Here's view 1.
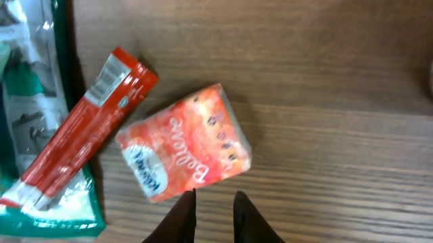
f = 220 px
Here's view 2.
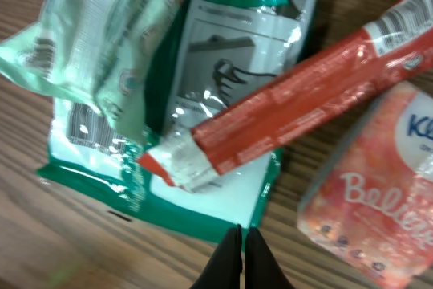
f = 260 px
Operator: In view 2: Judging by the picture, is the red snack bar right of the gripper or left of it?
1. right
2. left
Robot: 1
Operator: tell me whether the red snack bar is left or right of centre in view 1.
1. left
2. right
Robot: 1
